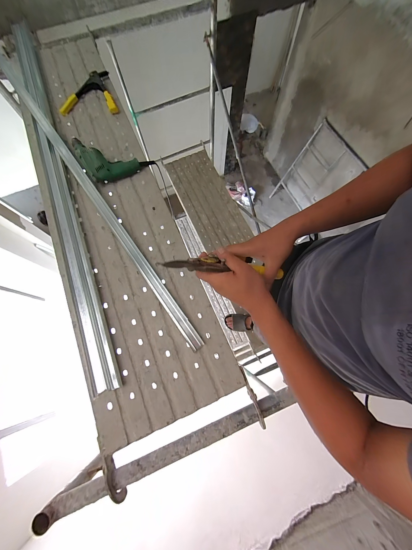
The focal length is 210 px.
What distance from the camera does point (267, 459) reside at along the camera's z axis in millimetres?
789

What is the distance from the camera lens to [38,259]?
2142 mm

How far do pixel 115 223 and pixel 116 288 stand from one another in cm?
22.3

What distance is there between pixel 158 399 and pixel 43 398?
4.460 feet

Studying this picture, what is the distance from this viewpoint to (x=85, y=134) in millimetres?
823

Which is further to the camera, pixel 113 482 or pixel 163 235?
pixel 163 235

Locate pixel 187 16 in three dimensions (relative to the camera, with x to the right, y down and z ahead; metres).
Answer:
(-0.091, -1.262, 1.019)

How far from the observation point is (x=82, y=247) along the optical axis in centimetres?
68.0

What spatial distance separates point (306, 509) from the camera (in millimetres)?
589

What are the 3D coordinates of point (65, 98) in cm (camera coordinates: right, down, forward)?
(-58.0, -72.9, 86.0)

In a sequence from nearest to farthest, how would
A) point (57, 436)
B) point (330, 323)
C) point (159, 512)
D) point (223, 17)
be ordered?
point (330, 323), point (159, 512), point (57, 436), point (223, 17)

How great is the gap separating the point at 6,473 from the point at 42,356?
0.622 meters

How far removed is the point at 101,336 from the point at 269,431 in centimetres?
80.7

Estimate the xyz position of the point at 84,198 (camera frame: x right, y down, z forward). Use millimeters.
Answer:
(-427, -270, 735)

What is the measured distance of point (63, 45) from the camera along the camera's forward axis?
0.922 m

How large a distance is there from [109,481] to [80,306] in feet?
1.438

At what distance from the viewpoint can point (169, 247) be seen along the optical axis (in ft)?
2.256

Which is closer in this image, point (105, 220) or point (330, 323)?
point (330, 323)

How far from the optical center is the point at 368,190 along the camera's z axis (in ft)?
1.207

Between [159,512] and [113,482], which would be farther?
[159,512]

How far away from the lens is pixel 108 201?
73.0 cm

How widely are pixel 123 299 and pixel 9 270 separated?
2.030 metres

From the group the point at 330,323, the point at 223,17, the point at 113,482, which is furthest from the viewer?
the point at 223,17
